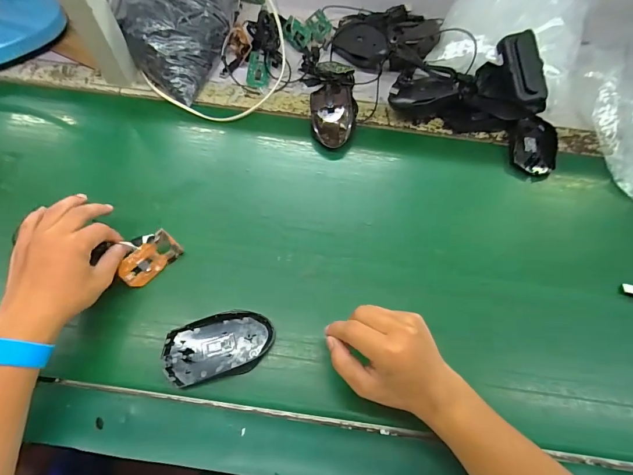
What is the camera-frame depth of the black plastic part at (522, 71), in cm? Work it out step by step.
Edge pixels: (513, 34), (537, 113)
Real size parallel to the image plane ~ 12.1 cm
Size in pixels = sqrt((537 - 513)**2 + (113 - 34)**2) = 83 px
Focal length ~ 350 px
Distance from the camera = focal length * real size / size in pixels = 350 * 12.1 / 83 = 51.0 cm
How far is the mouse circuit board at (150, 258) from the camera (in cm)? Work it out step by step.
Edge pixels: (118, 276), (169, 233)
Real size parallel to the image plane ~ 7.8 cm
Size in pixels = sqrt((169 - 118)**2 + (276 - 233)**2) = 67 px
Distance from the camera = focal length * real size / size in pixels = 350 * 7.8 / 67 = 40.7 cm
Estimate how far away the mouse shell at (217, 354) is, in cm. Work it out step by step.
Edge pixels: (161, 359), (274, 332)
Real size parallel to the image plane ~ 12.3 cm
Size in pixels = sqrt((274 - 161)**2 + (359 - 332)**2) = 116 px
Distance from the camera = focal length * real size / size in pixels = 350 * 12.3 / 116 = 37.1 cm
